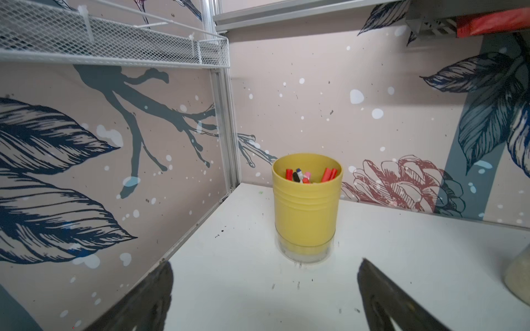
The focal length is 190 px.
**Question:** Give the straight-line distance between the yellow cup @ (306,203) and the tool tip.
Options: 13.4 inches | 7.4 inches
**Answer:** 7.4 inches

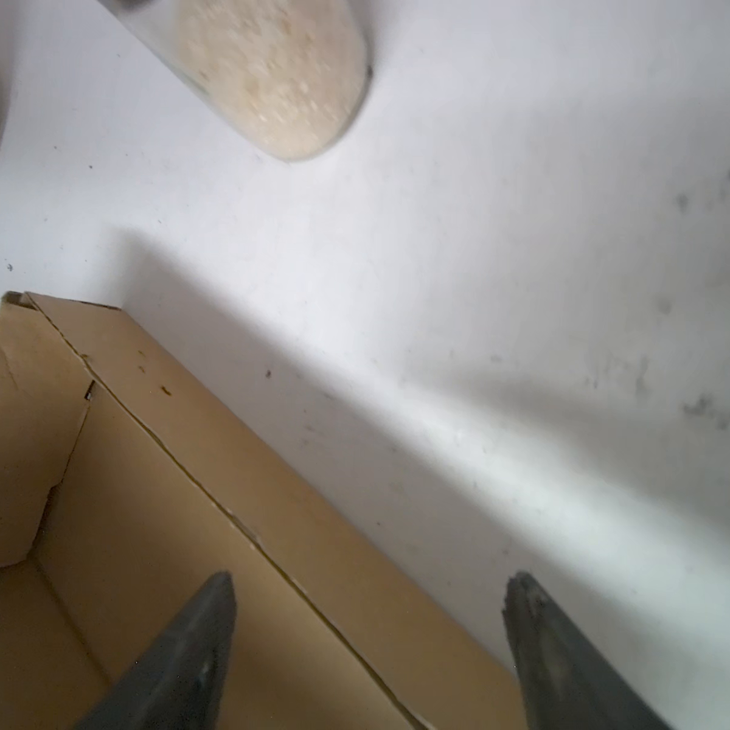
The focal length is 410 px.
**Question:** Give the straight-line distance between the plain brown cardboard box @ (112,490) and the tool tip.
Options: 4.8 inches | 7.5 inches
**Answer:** 7.5 inches

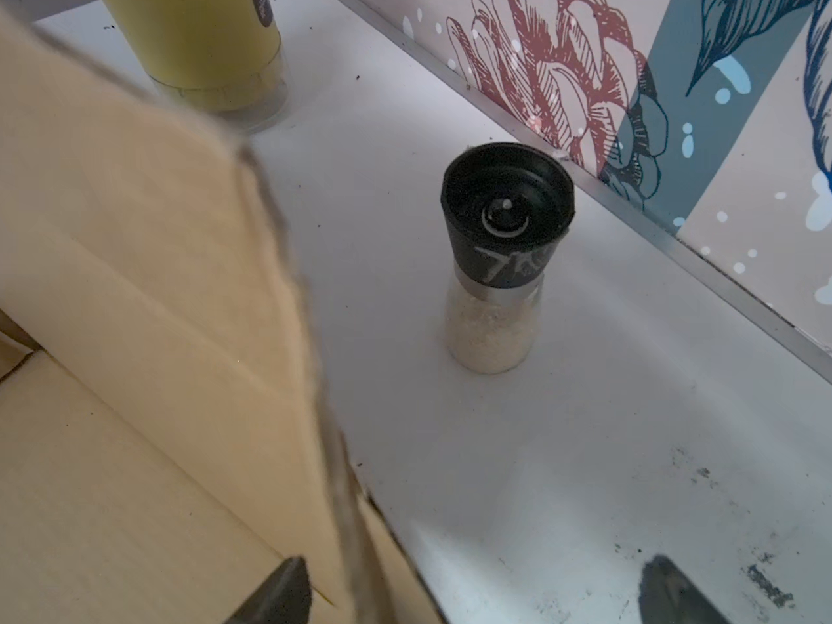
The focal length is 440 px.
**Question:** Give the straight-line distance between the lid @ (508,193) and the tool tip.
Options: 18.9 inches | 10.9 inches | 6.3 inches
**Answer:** 6.3 inches

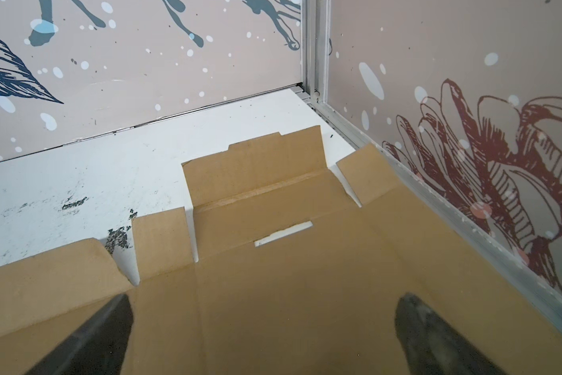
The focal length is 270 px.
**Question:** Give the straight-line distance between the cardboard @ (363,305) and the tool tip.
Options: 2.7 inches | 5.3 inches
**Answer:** 5.3 inches

